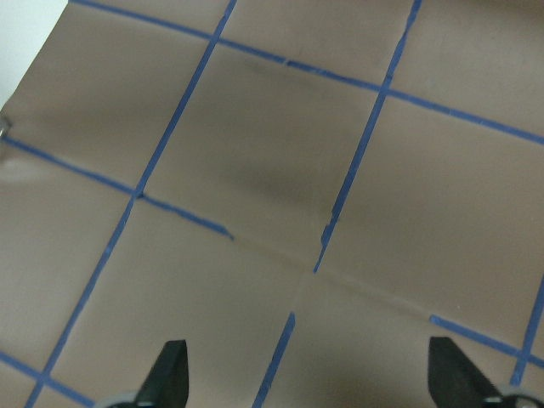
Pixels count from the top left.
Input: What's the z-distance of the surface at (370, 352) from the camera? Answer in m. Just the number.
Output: 0.431
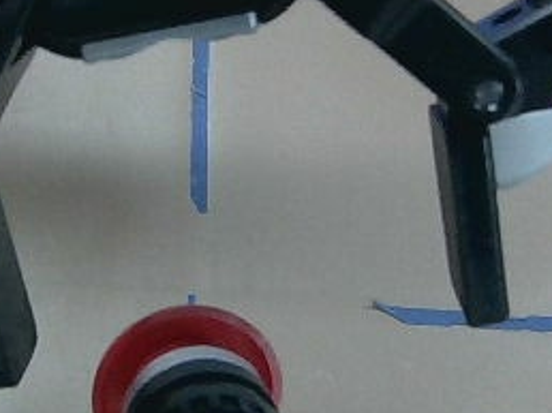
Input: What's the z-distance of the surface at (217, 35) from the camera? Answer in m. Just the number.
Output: 0.167
